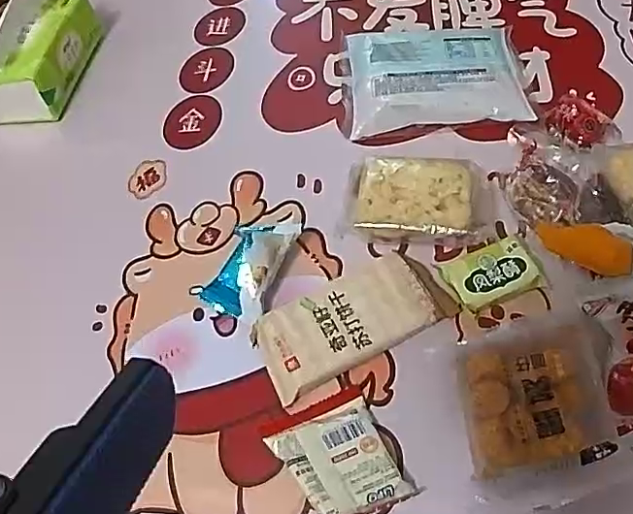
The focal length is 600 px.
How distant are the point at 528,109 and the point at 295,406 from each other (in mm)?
289

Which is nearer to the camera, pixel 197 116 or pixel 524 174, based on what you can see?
pixel 524 174

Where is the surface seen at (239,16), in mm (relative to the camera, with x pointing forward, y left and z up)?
(589, 87, 248)

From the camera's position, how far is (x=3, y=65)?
0.51 m

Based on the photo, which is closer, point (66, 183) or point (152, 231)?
point (152, 231)

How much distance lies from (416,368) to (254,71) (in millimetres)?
318

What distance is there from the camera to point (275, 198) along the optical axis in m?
0.46

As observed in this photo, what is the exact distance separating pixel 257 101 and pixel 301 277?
0.602ft

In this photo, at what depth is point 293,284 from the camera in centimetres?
42.5

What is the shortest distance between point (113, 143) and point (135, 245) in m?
0.12

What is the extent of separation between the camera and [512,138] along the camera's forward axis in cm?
46.0

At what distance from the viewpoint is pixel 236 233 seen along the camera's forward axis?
453 millimetres

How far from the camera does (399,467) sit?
1.151 ft

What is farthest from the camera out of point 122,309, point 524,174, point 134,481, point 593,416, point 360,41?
point 360,41

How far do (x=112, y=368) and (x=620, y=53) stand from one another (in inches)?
20.49

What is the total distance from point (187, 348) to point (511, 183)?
256 mm

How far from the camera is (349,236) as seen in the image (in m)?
0.44

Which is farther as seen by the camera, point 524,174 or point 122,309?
point 122,309

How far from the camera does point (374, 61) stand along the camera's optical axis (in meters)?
0.48

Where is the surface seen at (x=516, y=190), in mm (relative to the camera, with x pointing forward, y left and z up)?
(403, -141, 46)

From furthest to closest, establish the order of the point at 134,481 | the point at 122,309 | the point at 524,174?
the point at 122,309
the point at 524,174
the point at 134,481

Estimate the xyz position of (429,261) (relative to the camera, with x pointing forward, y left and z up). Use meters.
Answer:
(0.417, -0.079, -0.003)

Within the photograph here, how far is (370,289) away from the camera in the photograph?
15.69 inches
